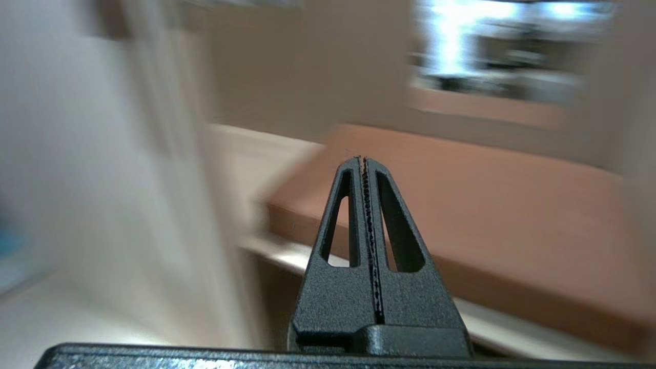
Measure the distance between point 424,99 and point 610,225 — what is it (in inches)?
18.85

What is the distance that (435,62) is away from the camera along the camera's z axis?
0.798 m

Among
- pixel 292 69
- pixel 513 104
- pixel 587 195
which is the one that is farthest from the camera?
pixel 292 69

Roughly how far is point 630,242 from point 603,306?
15.8cm

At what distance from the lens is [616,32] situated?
0.613m

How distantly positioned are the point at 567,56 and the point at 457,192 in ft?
1.225

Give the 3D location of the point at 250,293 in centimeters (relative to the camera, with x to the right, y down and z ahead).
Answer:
(-16.7, 21.4, 66.9)

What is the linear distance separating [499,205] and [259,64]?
80.1 centimetres

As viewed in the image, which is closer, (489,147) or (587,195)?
(587,195)

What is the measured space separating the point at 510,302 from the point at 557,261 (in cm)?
9.5

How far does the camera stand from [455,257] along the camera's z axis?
52.5 centimetres

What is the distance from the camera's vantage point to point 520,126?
773 millimetres

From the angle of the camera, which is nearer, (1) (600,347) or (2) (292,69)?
(1) (600,347)

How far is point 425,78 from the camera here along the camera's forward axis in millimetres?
824

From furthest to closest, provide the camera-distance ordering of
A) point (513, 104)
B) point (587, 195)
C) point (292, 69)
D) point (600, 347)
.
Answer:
point (292, 69), point (513, 104), point (587, 195), point (600, 347)

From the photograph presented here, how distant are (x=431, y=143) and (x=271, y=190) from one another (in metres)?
0.415

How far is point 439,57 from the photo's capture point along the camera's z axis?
79.0cm

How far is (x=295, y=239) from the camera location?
687 mm

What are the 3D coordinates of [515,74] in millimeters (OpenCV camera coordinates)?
(426, -266, 756)

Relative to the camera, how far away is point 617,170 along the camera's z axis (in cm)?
70.8

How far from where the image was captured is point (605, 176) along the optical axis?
68.4cm

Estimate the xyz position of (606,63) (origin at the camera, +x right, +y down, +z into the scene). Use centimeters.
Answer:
(54.2, -24.8, 64.2)

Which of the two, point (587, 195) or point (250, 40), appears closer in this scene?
point (587, 195)
